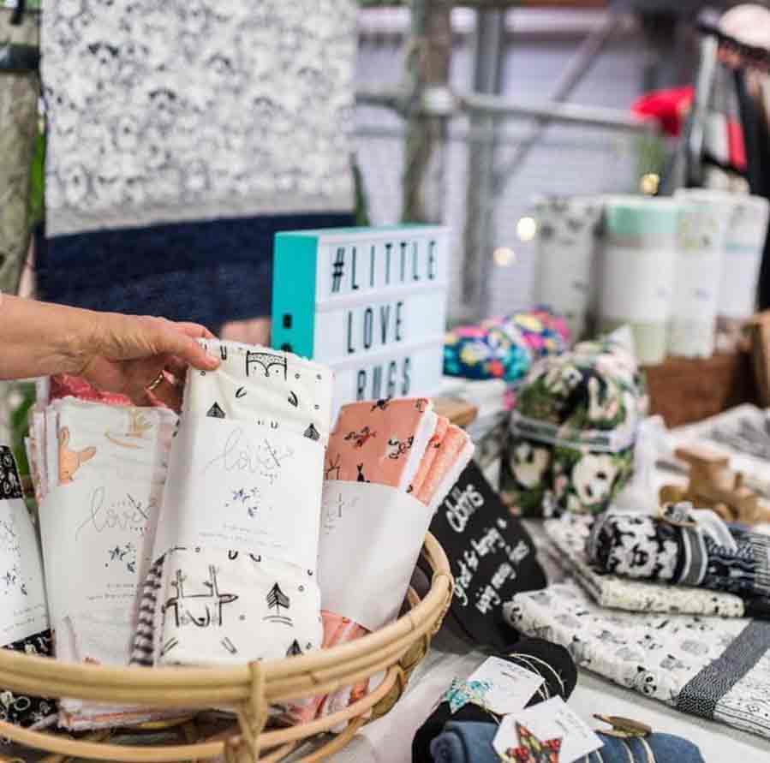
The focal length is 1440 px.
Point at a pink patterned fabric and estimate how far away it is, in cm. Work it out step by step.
Location: (396, 475)
Edge pixels: (316, 717), (411, 401)
Apparent size = sqrt((411 - 316)^2 + (717 - 401)^2) = 330 px
Physical size: about 29.3 cm
Distance from the camera = focal length * physical size / apparent size = 1440 * 29.3 / 330 = 127.9 cm
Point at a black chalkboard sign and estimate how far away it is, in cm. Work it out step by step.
Location: (484, 557)
Edge pixels: (470, 463), (499, 648)
Apparent size = sqrt((499 - 470)^2 + (648 - 463)^2) = 187 px
Physical size: about 19.1 cm
Distance from the camera = focal length * physical size / apparent size = 1440 * 19.1 / 187 = 147.1 cm
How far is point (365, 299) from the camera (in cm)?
153.6
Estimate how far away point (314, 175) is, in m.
2.19
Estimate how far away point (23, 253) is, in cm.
166.5
